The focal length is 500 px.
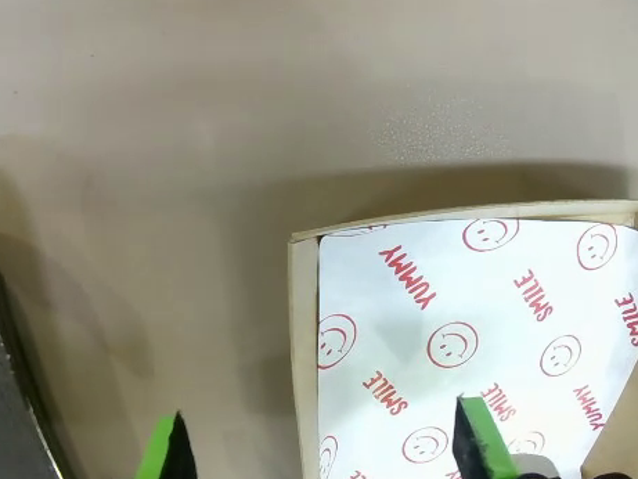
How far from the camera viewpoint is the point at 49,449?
5.43 inches

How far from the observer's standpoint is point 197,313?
5.98 inches

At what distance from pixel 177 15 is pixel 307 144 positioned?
0.052m

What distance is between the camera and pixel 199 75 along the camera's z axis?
0.429ft

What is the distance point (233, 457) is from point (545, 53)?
173 mm

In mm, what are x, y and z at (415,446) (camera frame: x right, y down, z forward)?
(36, 77, 174)

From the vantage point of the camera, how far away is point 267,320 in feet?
0.507

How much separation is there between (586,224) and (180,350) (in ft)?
0.460

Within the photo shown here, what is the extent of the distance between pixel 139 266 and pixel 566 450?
18.4cm

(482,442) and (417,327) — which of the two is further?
(417,327)

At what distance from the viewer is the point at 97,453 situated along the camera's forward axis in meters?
0.166

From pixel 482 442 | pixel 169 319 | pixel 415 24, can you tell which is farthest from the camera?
pixel 169 319

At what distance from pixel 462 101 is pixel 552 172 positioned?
1.50 inches

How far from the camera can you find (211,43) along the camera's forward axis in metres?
0.129

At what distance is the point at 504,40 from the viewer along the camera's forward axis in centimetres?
13.3

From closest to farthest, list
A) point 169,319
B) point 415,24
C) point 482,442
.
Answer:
point 482,442, point 415,24, point 169,319

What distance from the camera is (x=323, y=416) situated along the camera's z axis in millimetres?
166

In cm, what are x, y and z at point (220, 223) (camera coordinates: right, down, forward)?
(-2.9, -0.5, 14.4)

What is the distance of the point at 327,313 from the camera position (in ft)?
0.502

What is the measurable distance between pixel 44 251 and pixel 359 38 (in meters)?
0.114

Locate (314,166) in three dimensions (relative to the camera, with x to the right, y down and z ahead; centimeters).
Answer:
(-0.1, -2.1, 14.1)

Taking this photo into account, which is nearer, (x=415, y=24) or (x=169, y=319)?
(x=415, y=24)

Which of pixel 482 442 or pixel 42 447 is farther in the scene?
pixel 42 447
